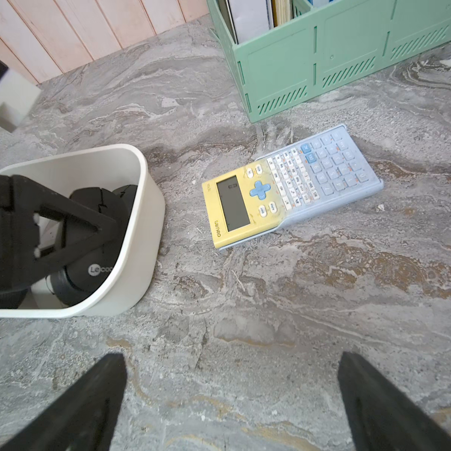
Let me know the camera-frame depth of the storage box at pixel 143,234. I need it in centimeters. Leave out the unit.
23.8
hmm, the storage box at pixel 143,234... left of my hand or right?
left
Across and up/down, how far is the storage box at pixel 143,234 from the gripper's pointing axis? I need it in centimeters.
left 8.7, then down 2.8
